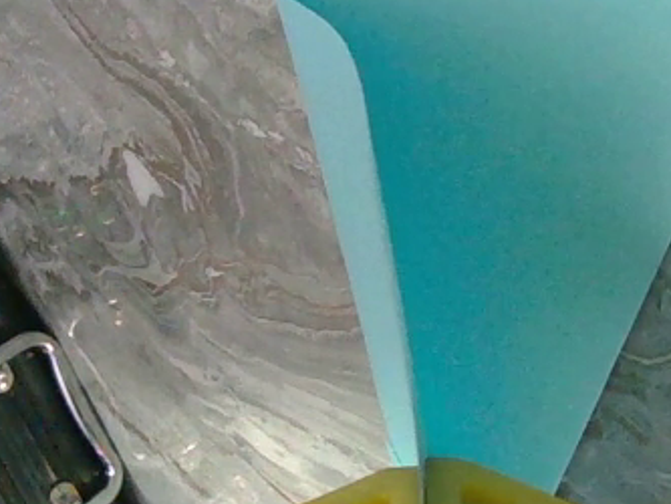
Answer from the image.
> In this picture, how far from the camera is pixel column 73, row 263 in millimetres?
It's about 345 mm away.
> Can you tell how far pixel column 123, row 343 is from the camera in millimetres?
Looks like 339 mm.
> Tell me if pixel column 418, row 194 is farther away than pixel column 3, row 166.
No
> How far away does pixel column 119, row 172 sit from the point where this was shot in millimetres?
Somewhere near 251 mm.
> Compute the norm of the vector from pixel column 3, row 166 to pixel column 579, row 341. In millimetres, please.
About 311 mm, straight-line.
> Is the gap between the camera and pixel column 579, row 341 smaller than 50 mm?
No
